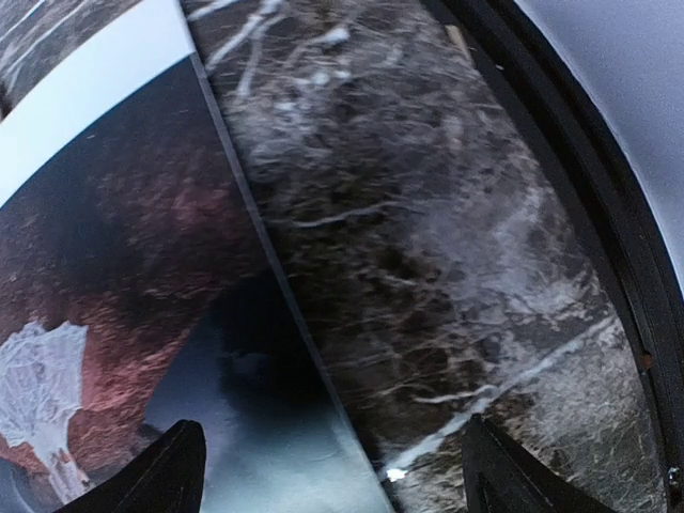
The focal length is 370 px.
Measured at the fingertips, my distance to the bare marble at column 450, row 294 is 2.2 inches.
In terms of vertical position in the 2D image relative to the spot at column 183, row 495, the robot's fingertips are further up.
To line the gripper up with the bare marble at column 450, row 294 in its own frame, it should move 1.4 inches to the right and 1.2 inches up.
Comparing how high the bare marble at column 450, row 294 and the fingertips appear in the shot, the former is higher.
